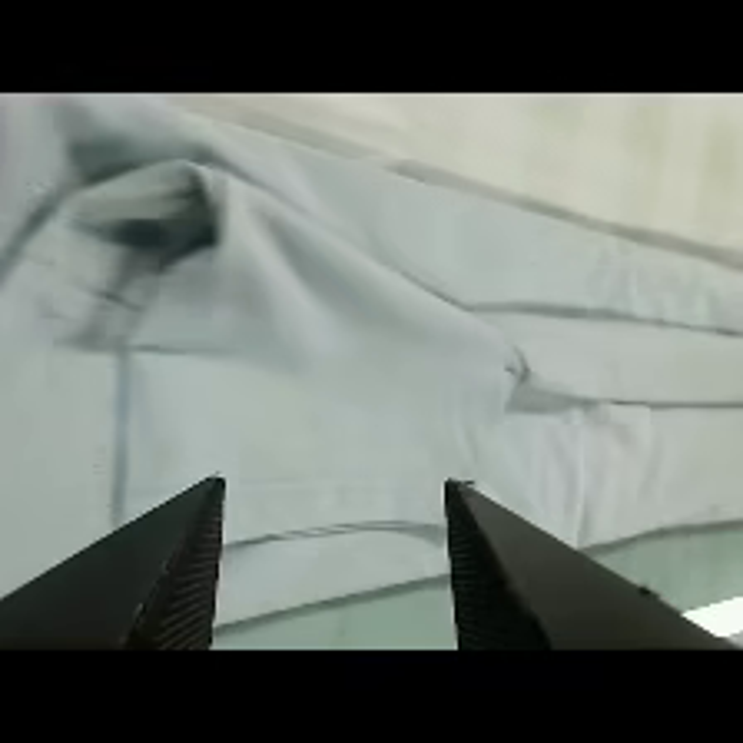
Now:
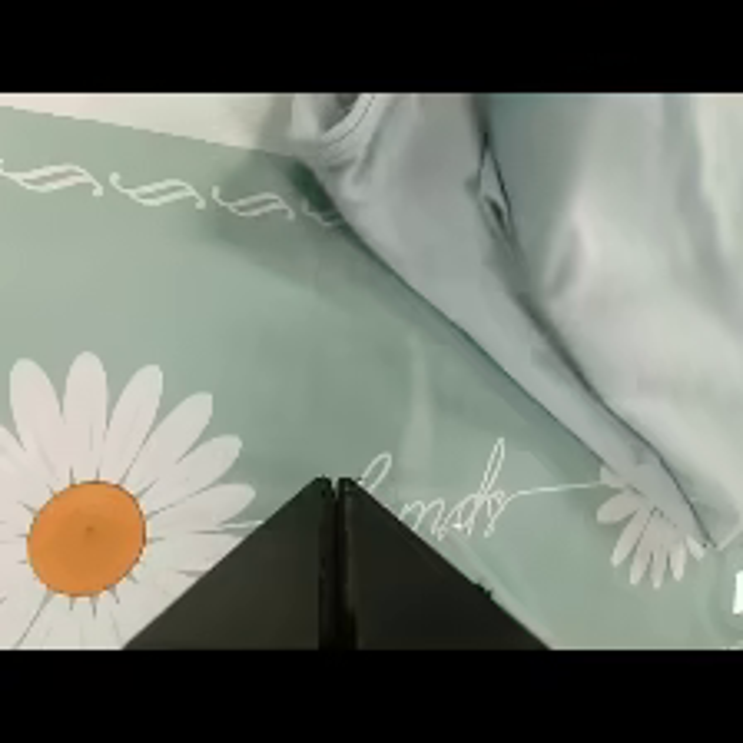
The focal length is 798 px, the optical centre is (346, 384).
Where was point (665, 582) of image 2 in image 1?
out of view
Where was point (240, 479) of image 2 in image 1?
out of view
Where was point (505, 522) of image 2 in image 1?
out of view
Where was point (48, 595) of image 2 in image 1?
out of view
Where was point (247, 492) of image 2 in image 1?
out of view
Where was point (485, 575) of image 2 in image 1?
out of view
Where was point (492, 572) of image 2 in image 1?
out of view
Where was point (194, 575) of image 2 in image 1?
out of view
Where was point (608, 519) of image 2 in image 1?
out of view
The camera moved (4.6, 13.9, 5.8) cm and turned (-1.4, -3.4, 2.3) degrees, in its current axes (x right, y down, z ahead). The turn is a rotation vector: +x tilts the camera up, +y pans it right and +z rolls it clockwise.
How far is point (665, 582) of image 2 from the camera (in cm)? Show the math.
Match in image 1: out of view, so can't triangulate
Depth by eye ≈ 44.4 cm
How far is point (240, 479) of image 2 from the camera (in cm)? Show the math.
Match in image 1: out of view, so can't triangulate
Depth by eye ≈ 28.8 cm
